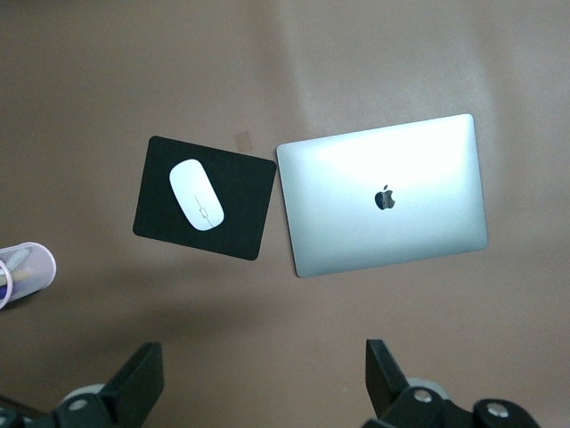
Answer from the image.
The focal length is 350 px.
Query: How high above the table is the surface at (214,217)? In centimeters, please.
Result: 1.7 centimetres
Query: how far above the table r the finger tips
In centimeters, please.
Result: 38.5 centimetres
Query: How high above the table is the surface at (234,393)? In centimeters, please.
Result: 0.0 centimetres
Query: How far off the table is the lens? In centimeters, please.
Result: 54.3 centimetres
